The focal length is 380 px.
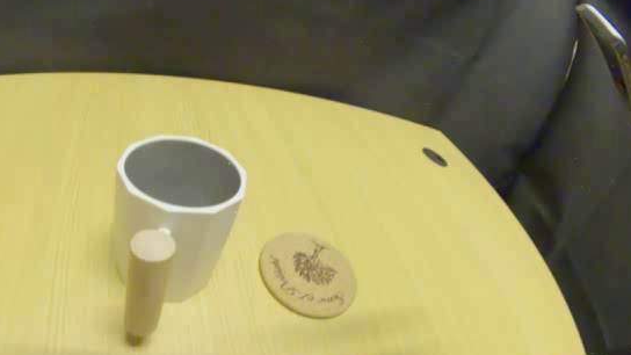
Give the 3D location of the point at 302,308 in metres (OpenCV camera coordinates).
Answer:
(-0.006, 0.120, 0.294)

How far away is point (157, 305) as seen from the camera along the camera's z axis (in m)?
0.187

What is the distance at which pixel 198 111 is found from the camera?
0.517 metres

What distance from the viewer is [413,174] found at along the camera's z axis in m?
0.611

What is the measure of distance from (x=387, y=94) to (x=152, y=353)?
726 millimetres

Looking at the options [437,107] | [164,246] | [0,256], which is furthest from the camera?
[437,107]

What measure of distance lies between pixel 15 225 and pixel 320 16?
0.623 meters

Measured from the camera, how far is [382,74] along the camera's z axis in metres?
0.751

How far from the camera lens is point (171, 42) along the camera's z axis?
1.903ft

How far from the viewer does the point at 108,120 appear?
16.70 inches

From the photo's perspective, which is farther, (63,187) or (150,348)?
(63,187)

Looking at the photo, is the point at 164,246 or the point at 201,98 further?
the point at 201,98

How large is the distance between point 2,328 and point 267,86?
62.5 centimetres

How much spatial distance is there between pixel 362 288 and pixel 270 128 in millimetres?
301

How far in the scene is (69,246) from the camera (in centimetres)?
24.6

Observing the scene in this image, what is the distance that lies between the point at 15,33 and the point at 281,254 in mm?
598

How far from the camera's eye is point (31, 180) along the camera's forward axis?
289 millimetres

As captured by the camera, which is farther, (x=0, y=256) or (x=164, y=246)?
(x=0, y=256)

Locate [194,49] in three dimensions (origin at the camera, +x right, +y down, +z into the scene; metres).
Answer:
(-0.185, -0.263, 0.603)

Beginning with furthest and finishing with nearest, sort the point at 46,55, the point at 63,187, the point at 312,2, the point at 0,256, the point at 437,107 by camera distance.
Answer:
the point at 437,107 > the point at 312,2 > the point at 46,55 > the point at 63,187 > the point at 0,256

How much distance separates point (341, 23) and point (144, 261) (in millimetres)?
645

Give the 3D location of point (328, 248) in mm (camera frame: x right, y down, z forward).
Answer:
(15, 78, 368)

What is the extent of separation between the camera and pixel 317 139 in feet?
1.870
